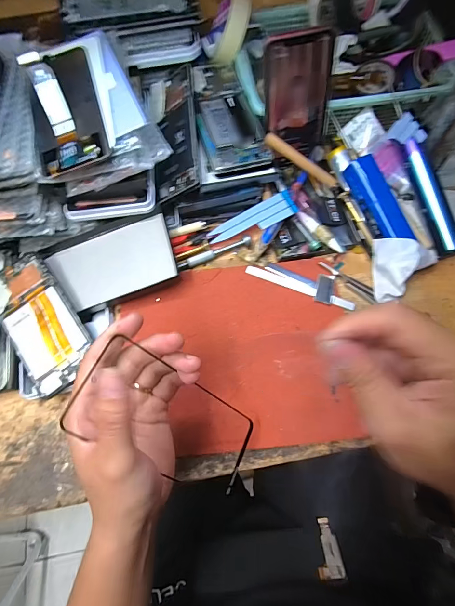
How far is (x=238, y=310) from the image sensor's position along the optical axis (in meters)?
0.390

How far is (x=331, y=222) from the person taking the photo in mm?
416

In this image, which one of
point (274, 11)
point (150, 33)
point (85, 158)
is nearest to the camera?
point (85, 158)

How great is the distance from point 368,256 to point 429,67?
0.268m

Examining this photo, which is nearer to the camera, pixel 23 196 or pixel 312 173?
pixel 23 196

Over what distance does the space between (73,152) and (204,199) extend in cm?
14.8

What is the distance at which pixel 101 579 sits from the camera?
9.36 inches

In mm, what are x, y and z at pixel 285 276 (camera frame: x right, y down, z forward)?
(69, -31, 403)

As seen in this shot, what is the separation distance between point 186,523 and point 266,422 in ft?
0.633

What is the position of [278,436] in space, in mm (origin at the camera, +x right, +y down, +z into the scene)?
(51, 135, 344)

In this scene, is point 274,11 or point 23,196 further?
point 274,11

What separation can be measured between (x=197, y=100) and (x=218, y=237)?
164 millimetres

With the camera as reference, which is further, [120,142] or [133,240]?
[133,240]

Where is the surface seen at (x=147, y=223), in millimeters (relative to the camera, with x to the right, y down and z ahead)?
(-94, -93, 398)

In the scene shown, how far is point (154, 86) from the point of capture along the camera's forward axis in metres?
0.419

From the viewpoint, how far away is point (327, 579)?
348 mm

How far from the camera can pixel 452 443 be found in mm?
173

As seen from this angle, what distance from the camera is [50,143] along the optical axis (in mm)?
323

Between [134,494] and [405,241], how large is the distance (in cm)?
35.3

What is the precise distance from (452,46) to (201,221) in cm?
37.2

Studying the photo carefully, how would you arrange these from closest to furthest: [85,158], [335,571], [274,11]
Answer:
[85,158] → [335,571] → [274,11]

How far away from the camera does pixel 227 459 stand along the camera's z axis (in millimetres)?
336

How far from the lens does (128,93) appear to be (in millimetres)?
339
